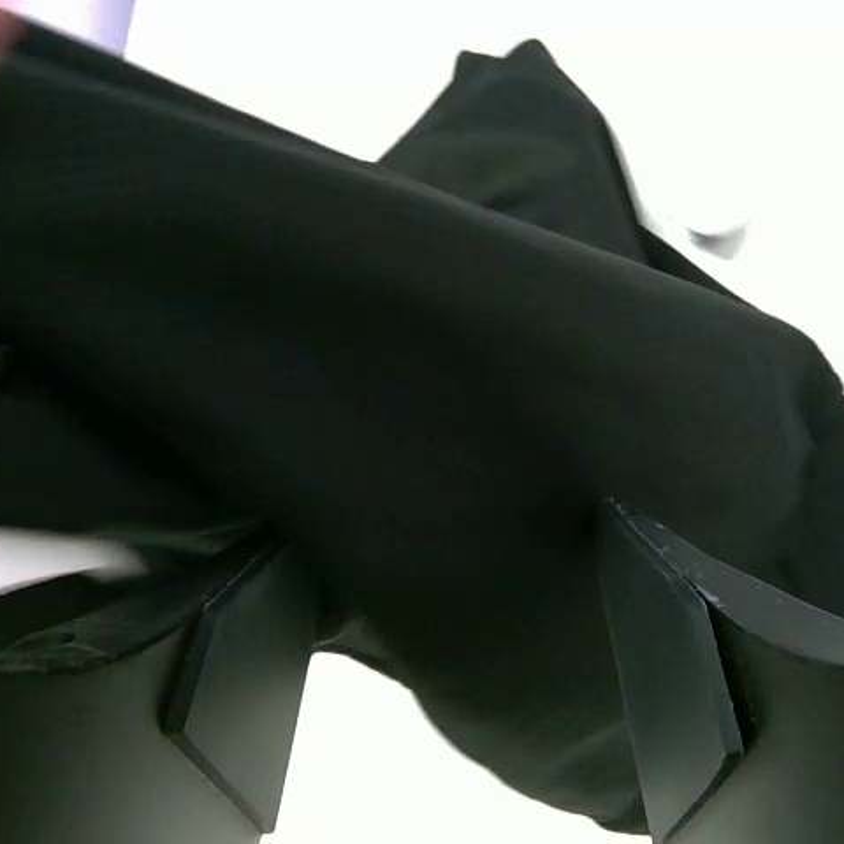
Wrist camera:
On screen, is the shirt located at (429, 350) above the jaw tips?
yes
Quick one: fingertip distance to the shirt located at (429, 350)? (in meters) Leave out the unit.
0.042
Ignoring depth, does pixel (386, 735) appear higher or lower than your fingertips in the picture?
lower
